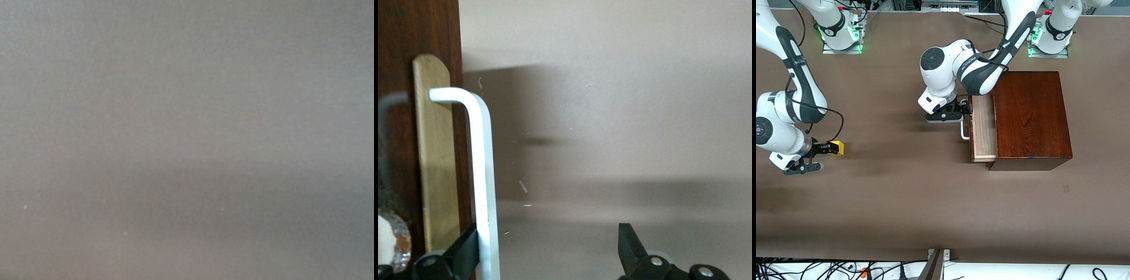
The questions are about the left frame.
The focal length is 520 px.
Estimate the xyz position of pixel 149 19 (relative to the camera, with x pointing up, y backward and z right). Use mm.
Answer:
(49, -219, -16)

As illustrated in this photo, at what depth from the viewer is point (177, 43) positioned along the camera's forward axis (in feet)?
0.724

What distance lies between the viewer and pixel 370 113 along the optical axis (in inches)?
9.20

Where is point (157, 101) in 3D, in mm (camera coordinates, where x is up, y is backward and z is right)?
(16, -222, -13)

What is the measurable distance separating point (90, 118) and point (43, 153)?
2.5 cm

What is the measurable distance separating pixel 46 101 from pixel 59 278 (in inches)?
3.11

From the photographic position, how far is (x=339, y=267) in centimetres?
23.9

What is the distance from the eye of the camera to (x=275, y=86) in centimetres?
22.8

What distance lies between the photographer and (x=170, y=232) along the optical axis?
229mm

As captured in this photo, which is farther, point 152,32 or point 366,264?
point 366,264

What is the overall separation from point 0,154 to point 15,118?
0.017 metres

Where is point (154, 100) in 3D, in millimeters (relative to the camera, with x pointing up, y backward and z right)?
(17, -222, -14)

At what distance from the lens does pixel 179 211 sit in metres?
0.228

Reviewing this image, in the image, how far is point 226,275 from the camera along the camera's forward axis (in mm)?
233

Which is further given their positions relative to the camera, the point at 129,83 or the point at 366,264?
the point at 366,264

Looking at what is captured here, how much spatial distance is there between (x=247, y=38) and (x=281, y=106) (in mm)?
32

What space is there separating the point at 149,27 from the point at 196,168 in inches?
2.43

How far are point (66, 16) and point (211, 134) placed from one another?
0.077 meters

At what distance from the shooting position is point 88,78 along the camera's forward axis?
218mm

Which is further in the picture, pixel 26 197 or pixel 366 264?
pixel 366 264

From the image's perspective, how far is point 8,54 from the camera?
0.213 metres
